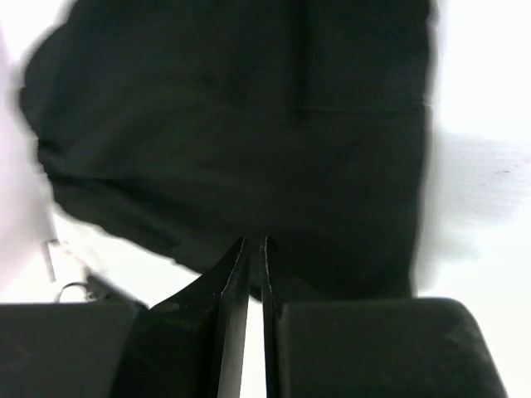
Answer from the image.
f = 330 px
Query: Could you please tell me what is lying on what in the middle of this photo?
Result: A dark piece of cloth is lying on a white surface.
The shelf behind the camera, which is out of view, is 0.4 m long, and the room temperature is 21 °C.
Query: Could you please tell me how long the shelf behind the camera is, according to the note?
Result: The shelf behind the camera is 0.4 m long.
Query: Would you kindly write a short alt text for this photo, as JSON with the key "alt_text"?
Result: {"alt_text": "A blurry close-up of dark fabric spread on a white surface, with gripper fingers at the bottom edge."}
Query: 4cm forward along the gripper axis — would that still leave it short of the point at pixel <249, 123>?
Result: yes
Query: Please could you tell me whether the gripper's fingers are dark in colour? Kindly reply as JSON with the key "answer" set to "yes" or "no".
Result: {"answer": "yes"}
